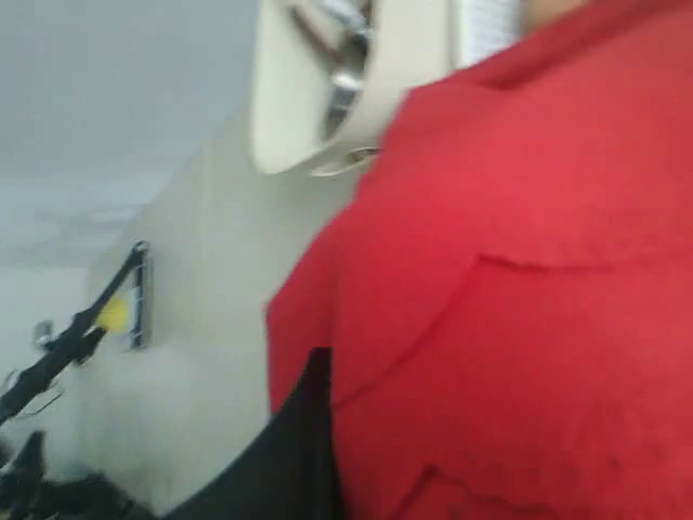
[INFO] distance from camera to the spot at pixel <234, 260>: 0.815 m
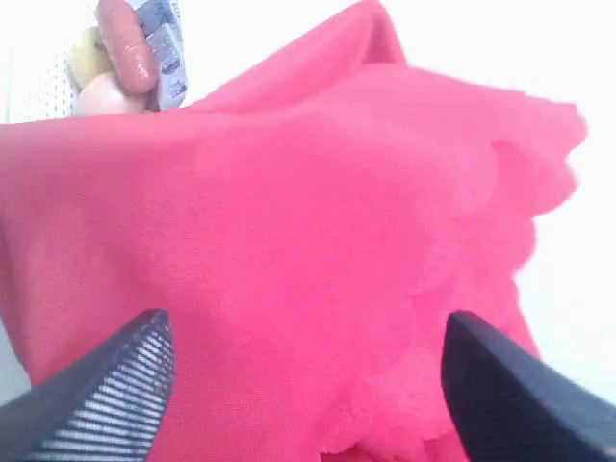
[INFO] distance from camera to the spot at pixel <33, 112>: 0.352 m
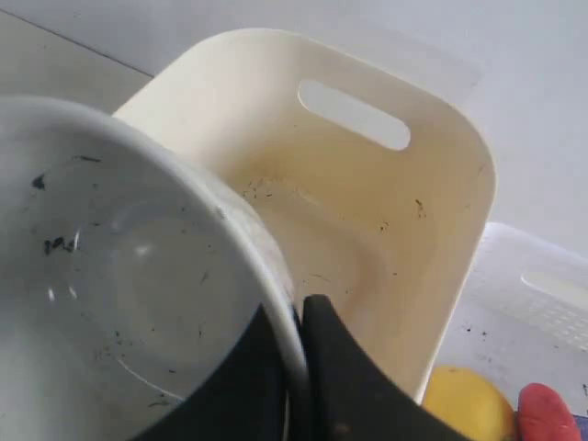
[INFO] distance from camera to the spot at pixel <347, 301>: 0.321 m
